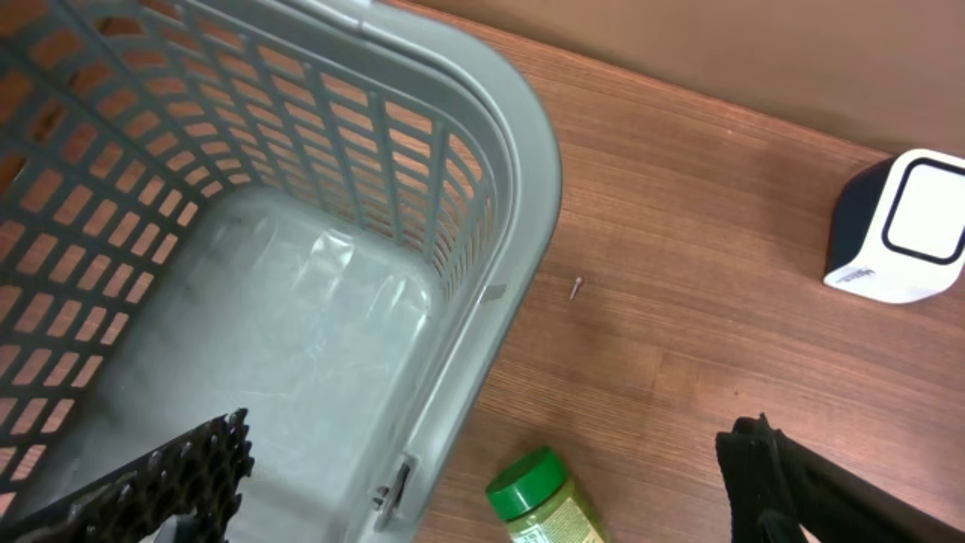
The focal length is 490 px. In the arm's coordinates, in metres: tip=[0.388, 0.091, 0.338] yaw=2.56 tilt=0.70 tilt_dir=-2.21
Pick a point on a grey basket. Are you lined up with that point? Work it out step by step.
Grey basket: at (279, 159)
Spot straight below the gripper: (468, 424)
Offset right in the image: about -0.141 m
Offset up in the image: about 0.179 m
Image right, in the arm's axes = (cos(yaw), sin(yaw)) = (cos(2.56), sin(2.56)) = (-0.836, 0.549)
Image up, in the arm's axes = (-sin(yaw), cos(yaw)) = (-0.549, -0.836)
Move = offset right * image right + offset up * image up = -0.141 * (-0.836, 0.549) + 0.179 * (-0.549, -0.836) = (0.020, -0.227) m
Goal = tip + move = (0.388, 0.091) + (0.020, -0.227) = (0.408, -0.136) m
Length of the move = sqrt(0.020^2 + (-0.227)^2) = 0.228 m
Lined up (within 0.02 m)? 0.228 >= 0.02, so no
